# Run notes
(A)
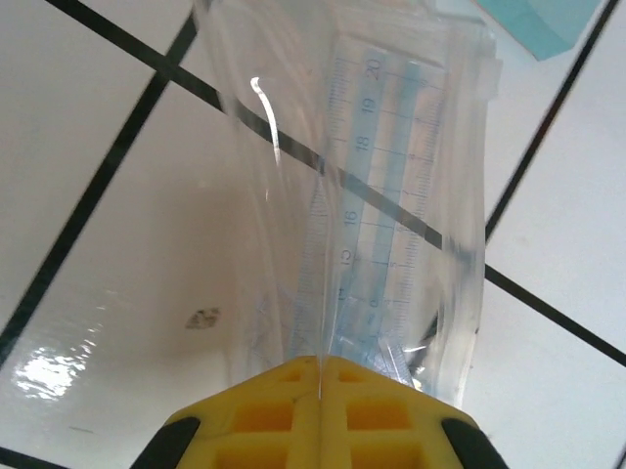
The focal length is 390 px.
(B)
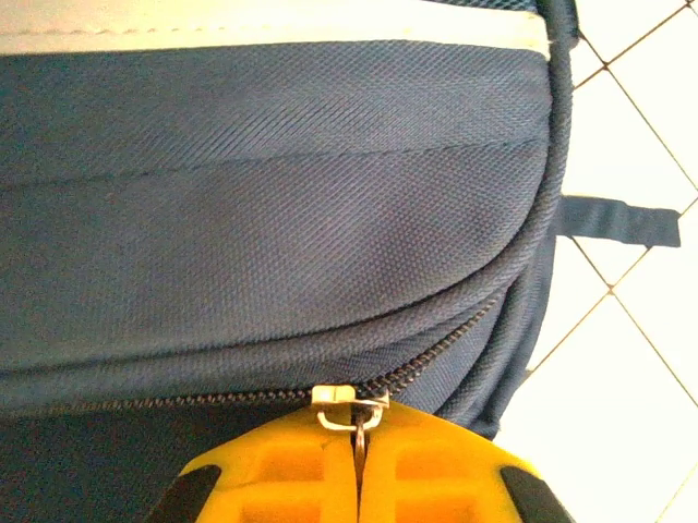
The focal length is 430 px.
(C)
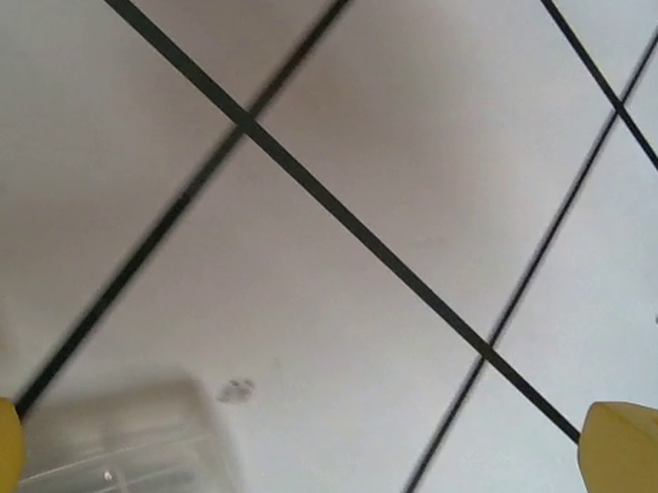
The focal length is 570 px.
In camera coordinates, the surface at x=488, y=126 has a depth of 16.9 cm.
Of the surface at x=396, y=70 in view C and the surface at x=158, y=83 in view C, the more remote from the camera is the surface at x=396, y=70 in view C.
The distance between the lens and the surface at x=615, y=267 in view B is 23.9 cm.
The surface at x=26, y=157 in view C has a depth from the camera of 10.6 cm.
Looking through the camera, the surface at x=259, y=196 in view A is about 10.0 cm away.
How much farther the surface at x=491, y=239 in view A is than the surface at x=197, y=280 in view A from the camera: 2.0 cm.
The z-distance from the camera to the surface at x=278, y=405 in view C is 13.8 cm.
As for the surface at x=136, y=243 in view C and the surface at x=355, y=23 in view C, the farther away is the surface at x=355, y=23 in view C.
